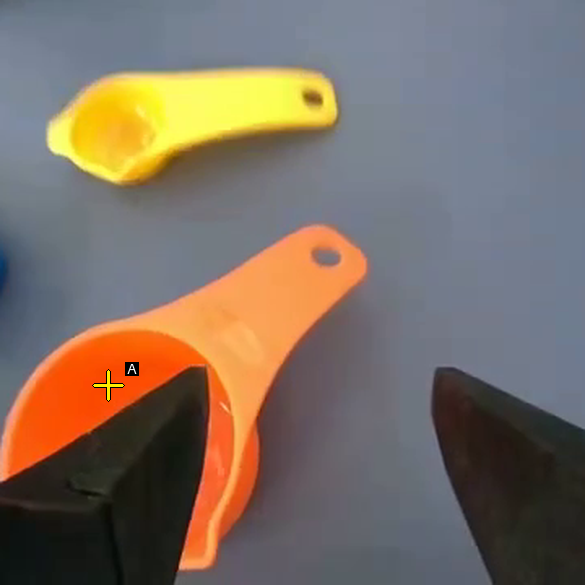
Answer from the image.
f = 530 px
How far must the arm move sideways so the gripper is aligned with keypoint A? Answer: 0.063 metres to the left
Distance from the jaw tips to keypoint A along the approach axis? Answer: 0.051 metres
